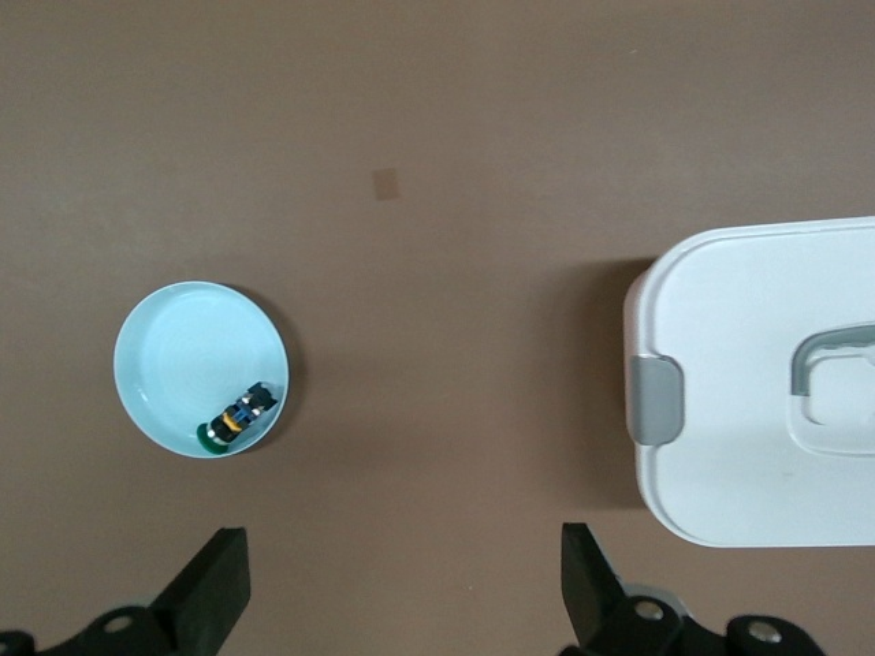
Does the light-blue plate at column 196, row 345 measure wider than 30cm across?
no
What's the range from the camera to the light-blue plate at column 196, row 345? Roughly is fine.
0.56m
